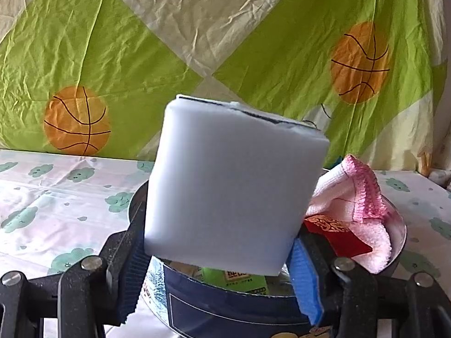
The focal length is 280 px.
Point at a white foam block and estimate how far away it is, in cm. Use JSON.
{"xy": [234, 176], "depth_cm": 8.7}
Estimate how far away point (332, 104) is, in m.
0.51
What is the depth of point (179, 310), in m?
0.17
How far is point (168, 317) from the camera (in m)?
0.18
